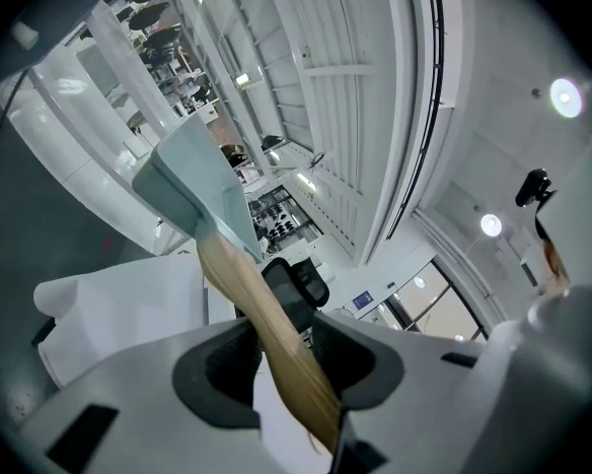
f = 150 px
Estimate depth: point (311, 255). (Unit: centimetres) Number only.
402.7

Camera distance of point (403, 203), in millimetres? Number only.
2934

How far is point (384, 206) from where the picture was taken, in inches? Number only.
84.0

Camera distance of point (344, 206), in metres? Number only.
3.512

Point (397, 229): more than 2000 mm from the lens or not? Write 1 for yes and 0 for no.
1

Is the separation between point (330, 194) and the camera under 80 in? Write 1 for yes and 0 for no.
0

